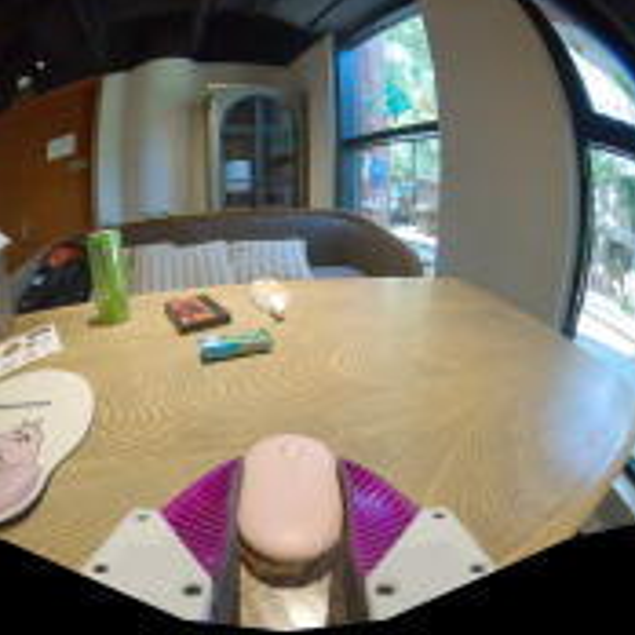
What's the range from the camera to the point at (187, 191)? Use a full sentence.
Seen from the camera, the point at (187, 191) lies at a depth of 2548 millimeters.
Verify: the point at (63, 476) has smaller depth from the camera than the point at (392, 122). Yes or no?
Yes.
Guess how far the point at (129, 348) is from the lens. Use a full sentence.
Measured from the camera, the point at (129, 348) is 363 millimeters away.
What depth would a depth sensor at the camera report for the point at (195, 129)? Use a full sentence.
In camera coordinates, the point at (195, 129) has a depth of 2370 millimeters.
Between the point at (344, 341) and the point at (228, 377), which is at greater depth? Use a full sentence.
Comparing the point at (228, 377) and the point at (344, 341), the more distant object is the point at (344, 341).
